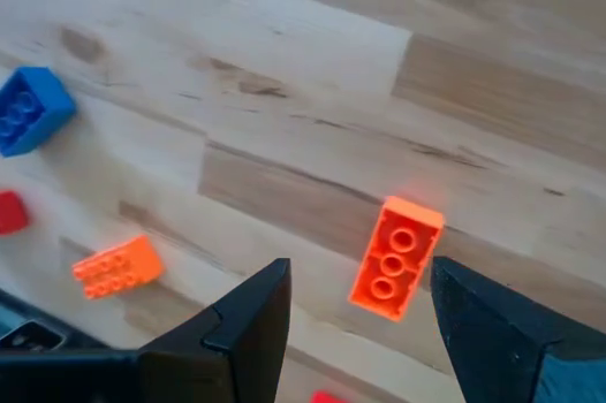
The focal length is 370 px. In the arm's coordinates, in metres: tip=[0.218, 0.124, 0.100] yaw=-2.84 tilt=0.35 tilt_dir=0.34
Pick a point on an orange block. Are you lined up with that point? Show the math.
Orange block: at (408, 229)
Where the gripper would land: (419, 172)
Error right in the image: about 0.000 m
Error up in the image: about -0.024 m
Image right, in the arm's axes = (cos(yaw), sin(yaw)) = (cos(-2.84), sin(-2.84)) = (-0.955, -0.297)
Image up, in the arm's axes = (-sin(yaw), cos(yaw)) = (0.297, -0.955)
Move = error right * image right + error up * image up = 0.000 * (-0.955, -0.297) + (-0.024) * (0.297, -0.955) = (-0.007, 0.023) m
Goal = tip + move = (0.218, 0.124) + (-0.007, 0.023) = (0.211, 0.147) m
Length of the move = sqrt((-0.007)^2 + 0.023^2) = 0.024 m
Lined up (within 0.02 m)? 0.024 >= 0.02, so no
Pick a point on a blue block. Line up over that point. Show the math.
Blue block: at (31, 107)
Where the gripper would land: (419, 172)
Error right in the image: about -0.250 m
Error up in the image: about 0.030 m
Image right, in the arm's axes = (cos(yaw), sin(yaw)) = (cos(-2.84), sin(-2.84)) = (-0.955, -0.297)
Image up, in the arm's axes = (-sin(yaw), cos(yaw)) = (0.297, -0.955)
Move = error right * image right + error up * image up = -0.250 * (-0.955, -0.297) + 0.030 * (0.297, -0.955) = (0.248, 0.046) m
Goal = tip + move = (0.218, 0.124) + (0.248, 0.046) = (0.466, 0.170) m
Length of the move = sqrt(0.248^2 + 0.046^2) = 0.252 m
Lined up already (within 0.02 m)? 0.252 >= 0.02, so no
